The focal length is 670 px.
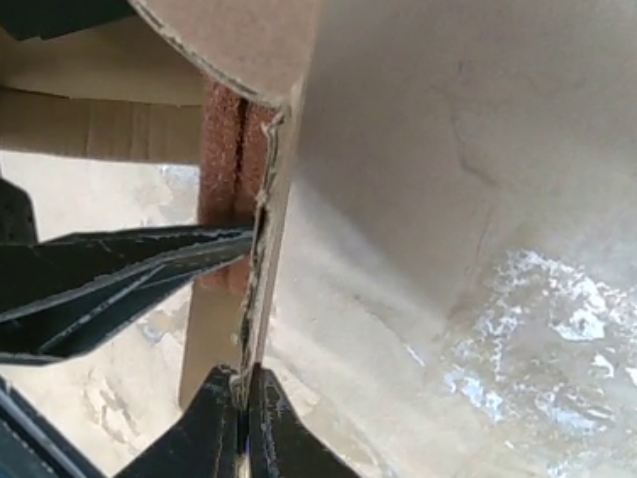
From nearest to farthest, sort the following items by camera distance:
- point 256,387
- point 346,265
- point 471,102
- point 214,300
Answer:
1. point 256,387
2. point 214,300
3. point 471,102
4. point 346,265

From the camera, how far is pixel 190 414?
0.350 feet

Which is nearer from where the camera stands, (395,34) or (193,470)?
(193,470)

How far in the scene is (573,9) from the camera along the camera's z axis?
0.243 m

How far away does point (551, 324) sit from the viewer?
0.266 m

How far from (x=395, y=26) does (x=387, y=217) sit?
0.078m

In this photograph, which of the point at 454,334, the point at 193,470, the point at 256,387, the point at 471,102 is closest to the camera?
the point at 193,470

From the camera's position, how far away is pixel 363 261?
1.012ft

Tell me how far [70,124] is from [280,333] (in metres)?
0.145

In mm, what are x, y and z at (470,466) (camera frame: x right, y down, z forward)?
(67, 102, 296)

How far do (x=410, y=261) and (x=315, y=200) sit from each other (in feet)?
0.178

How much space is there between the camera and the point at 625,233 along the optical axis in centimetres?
24.6

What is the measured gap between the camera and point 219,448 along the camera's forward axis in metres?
0.092

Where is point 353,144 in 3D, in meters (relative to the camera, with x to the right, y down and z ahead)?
(0.014, -0.041, 0.300)

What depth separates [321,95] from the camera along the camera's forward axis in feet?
0.998

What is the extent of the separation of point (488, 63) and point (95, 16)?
5.66 inches

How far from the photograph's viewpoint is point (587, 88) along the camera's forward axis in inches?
9.65

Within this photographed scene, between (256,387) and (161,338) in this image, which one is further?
(161,338)

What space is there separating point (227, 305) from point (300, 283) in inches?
3.70

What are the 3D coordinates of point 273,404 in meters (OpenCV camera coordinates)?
(-0.008, 0.028, 0.113)

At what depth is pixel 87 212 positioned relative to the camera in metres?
0.415

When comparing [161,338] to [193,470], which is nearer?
[193,470]

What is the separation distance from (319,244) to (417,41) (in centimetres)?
10.0
